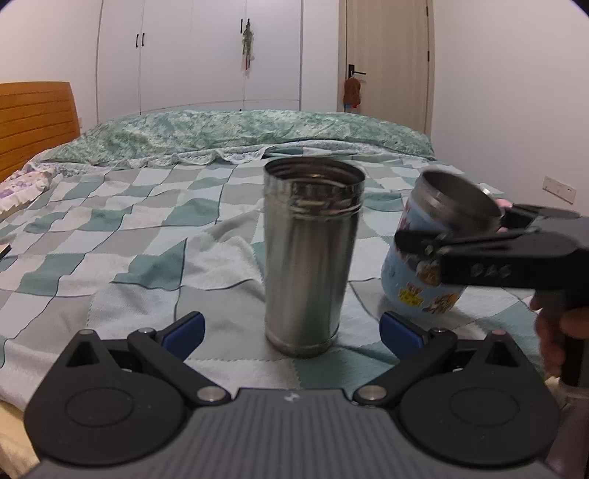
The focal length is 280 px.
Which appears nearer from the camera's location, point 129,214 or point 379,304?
point 379,304

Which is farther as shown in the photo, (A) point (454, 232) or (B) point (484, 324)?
(B) point (484, 324)

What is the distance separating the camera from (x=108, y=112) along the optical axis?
5.682ft

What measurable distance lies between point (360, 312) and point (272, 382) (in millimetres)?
116

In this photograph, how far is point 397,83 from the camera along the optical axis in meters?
1.981

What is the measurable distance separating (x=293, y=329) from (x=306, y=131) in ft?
3.008

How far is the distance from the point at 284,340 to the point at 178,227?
12.19 inches

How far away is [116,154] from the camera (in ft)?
2.898

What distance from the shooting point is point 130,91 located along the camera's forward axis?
5.561 feet

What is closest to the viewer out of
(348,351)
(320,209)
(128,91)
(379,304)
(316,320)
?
(320,209)

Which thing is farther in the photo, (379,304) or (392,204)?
(392,204)

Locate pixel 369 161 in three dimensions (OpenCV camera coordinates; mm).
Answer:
(274, -306, 943)

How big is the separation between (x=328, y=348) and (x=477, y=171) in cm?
218.2

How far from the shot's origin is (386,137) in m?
1.020

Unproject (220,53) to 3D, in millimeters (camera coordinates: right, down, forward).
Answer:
(-569, -1486, 1691)

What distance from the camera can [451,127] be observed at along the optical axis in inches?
77.08

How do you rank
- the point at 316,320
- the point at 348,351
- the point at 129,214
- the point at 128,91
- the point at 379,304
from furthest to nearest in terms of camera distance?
the point at 128,91, the point at 129,214, the point at 379,304, the point at 348,351, the point at 316,320

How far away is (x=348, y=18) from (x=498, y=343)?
8.237 ft

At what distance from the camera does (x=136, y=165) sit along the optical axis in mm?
783

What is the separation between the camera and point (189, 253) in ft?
1.044

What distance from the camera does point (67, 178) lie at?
0.674m

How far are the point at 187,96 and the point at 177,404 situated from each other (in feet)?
7.503

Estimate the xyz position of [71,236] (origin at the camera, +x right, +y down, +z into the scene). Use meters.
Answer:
(-0.419, -0.019, 0.393)
